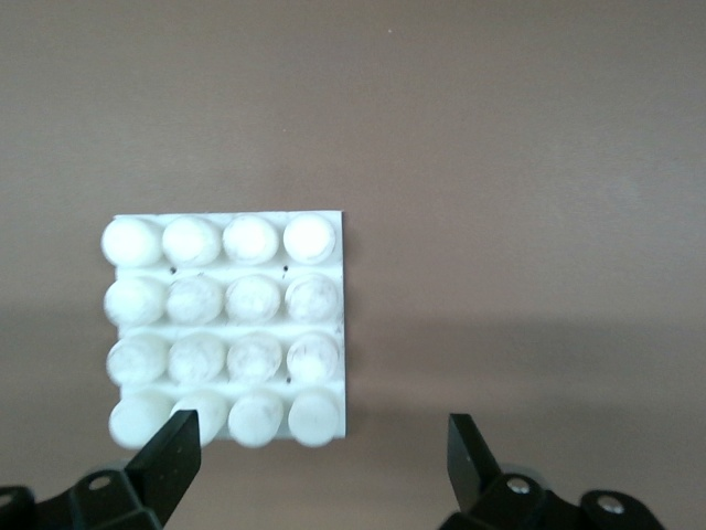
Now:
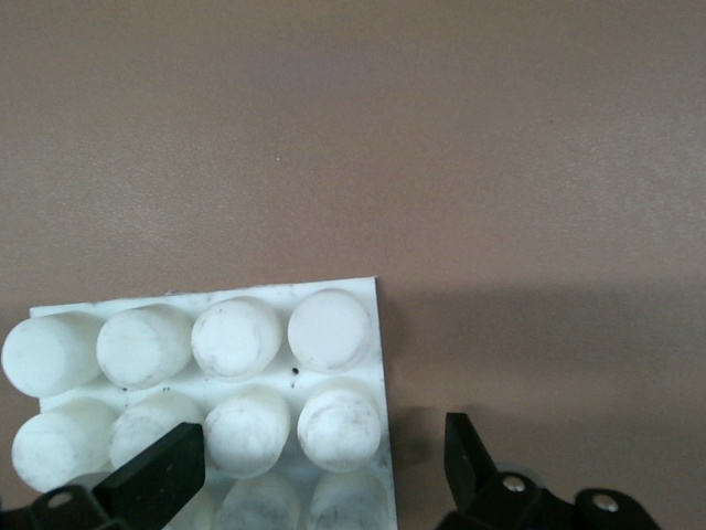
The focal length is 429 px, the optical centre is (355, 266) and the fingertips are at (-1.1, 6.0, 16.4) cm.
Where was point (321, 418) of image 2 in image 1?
[300, 289]
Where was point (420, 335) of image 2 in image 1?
[369, 252]
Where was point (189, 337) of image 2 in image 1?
[221, 236]
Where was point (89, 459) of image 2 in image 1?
[154, 309]
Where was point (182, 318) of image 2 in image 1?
[215, 228]
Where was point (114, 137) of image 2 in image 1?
[176, 107]
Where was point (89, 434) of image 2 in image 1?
[154, 293]
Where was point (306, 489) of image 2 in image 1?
[287, 344]
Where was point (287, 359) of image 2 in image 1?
[281, 259]
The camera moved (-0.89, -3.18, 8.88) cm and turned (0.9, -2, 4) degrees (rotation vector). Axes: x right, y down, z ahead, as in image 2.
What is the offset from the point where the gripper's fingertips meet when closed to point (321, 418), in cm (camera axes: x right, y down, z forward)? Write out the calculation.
Same point in image 1: (300, 289)
Lens distortion: small
Corrected for the turn = (300, 289) rotated by (-0.9, 2, -4) degrees = (317, 299)
Disparity in y = 299 - 418 = -119 px
Pixels from centre = 299 - 266 = 33 px
Depth = (focal length * move down - pixels from centre * move ahead) / disparity = (429 * (-3.18) - 33 * 8.88) / (-119) = (-1364.22 - 293.04) / (-119) = -1657.26 / (-119) = 13.9 cm
Right of the camera = (x - centre x) * depth / focal length = (321 - 355) * 13.9 / 429 = -1.1 cm
Down from the camera = (y - centre y) * depth / focal length = (418 - 266) * 13.9 / 429 = 4.9 cm
From the fingertips = (right, down, depth) - fingertips = (-1.1, 4.9, 13.9) - (-1.1, 6.0, 16.4) = (0.0, -1.1, -2.5) cm
If I closed now, would that point be between the fingertips? maybe
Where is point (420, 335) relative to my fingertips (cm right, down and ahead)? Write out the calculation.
Same point in image 1: (369, 252)
Lens distortion: small
Corrected for the turn = (369, 252) rotated by (-0.9, 2, -4) degrees = (383, 257)
Disparity in y = 257 - 335 = -78 px
Pixels from centre = 257 - 266 = -9 px
Depth = (focal length * move down - pixels from centre * move ahead) / disparity = (429 * (-3.18) - (-9) * 8.88) / (-78) = (-1364.22 - (-79.92)) / (-78) = -1284.3 / (-78) = 16.5 cm
Right of the camera = (x - centre x) * depth / focal length = (420 - 355) * 16.5 / 429 = 2.5 cm
Down from the camera = (y - centre y) * depth / focal length = (335 - 266) * 16.5 / 429 = 2.7 cm
From the fingertips = (right, down, depth) - fingertips = (2.5, 2.7, 16.5) - (-1.1, 6.0, 16.4) = (3.6, -3.3, 0.1) cm
If I closed now, would that point be between the fingertips? no
